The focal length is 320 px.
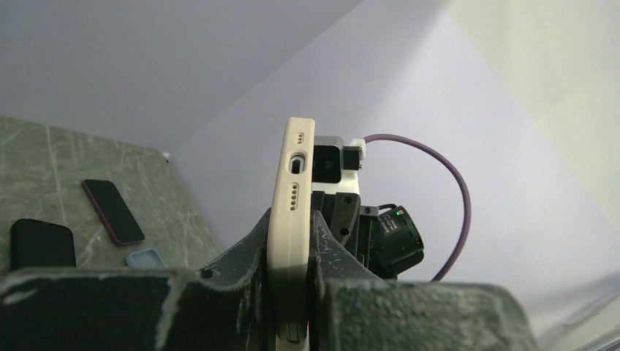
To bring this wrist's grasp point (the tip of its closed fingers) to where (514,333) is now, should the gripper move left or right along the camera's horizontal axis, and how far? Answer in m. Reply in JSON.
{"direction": "right", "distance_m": 0.027}

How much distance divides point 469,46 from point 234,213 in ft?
2.61

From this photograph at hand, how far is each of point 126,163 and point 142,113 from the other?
0.404ft

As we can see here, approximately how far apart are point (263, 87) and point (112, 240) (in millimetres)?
572

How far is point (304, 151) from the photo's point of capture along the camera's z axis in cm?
12.3

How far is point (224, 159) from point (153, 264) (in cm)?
40.3

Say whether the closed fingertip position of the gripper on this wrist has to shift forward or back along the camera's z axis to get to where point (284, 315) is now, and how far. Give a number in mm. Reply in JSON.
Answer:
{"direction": "back", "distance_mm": 51}

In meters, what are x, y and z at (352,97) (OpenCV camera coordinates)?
(0.121, -0.223, 0.880)

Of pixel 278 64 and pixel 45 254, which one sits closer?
pixel 45 254

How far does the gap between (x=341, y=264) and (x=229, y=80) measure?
32.80 inches

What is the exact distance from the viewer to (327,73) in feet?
2.94

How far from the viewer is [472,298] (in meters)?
0.03

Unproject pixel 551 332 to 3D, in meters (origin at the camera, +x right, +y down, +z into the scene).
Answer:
(0.598, 0.382, 0.769)

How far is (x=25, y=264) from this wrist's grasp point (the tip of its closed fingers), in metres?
0.45

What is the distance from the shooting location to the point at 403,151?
838 millimetres

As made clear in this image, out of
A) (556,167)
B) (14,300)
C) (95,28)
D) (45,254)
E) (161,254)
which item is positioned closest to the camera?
(14,300)

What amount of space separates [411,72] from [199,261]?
732 mm

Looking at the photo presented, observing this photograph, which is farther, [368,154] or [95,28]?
[368,154]

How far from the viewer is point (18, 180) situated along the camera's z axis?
18.80 inches

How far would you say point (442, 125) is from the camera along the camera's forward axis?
83.5 centimetres

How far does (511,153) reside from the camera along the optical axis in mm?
804

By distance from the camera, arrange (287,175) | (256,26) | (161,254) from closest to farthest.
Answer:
(287,175) → (161,254) → (256,26)

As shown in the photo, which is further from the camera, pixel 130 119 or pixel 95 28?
pixel 130 119

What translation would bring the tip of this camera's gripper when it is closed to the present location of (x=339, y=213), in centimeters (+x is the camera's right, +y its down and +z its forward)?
(3.2, 1.3, 11.8)

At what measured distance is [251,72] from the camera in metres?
0.87

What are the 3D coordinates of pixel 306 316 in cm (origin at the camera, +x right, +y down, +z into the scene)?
(-0.1, 4.3, 9.8)

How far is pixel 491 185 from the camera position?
0.81m
